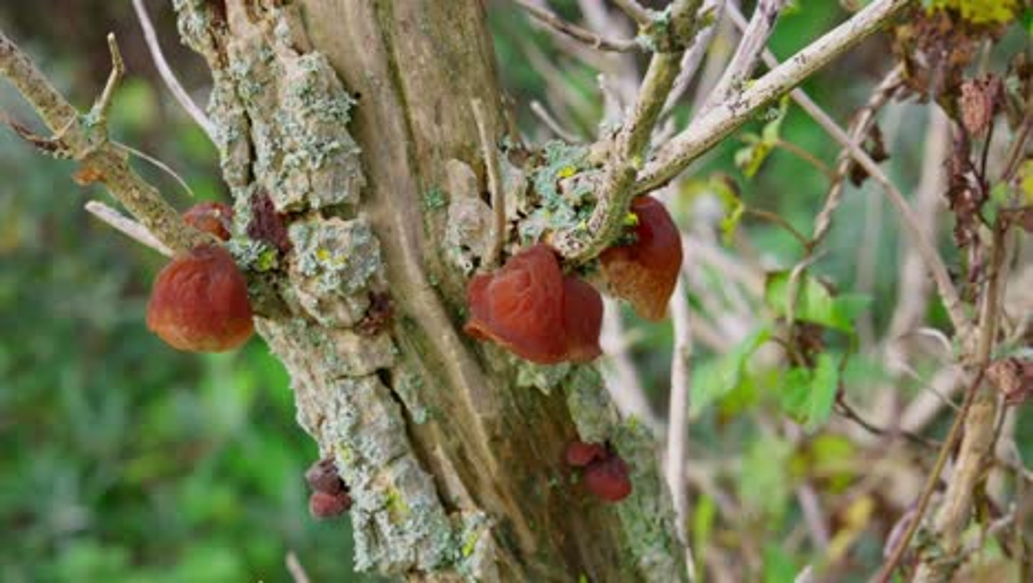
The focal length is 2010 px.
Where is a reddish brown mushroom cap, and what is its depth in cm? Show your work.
Position in the image: (537, 310)
Endpoints: (469, 285), (599, 332)
Apparent size = sqrt((599 - 469)^2 + (332 - 285)^2) = 138 px
Real size: about 4.3 cm
Depth = focal length * real size / apparent size = 2010 * 4.3 / 138 = 62.6 cm
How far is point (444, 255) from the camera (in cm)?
65.7
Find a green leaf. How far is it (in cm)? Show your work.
Position in the image: (813, 301)
Endpoints: (764, 288), (857, 314)
Apparent size = sqrt((857 - 764)^2 + (314 - 288)^2) = 97 px
Real size: about 3.8 cm
Depth = focal length * real size / apparent size = 2010 * 3.8 / 97 = 78.7 cm
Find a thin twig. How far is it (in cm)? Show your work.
Position in the image: (491, 182)
Endpoints: (480, 100), (497, 263)
Apparent size = sqrt((497 - 480)^2 + (263 - 100)^2) = 164 px
Real size: about 4.9 cm
Depth = focal length * real size / apparent size = 2010 * 4.9 / 164 = 60.1 cm
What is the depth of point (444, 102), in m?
0.655
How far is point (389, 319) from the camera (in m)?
0.656
